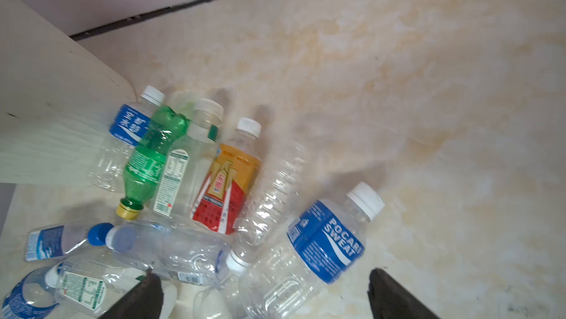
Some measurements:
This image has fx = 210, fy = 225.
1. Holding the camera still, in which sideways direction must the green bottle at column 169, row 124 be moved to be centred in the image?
right
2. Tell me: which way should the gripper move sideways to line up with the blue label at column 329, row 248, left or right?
right
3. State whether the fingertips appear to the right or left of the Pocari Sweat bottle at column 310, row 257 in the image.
left
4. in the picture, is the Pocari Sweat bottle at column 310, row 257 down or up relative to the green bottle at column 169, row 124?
down
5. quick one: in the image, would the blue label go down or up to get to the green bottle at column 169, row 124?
up
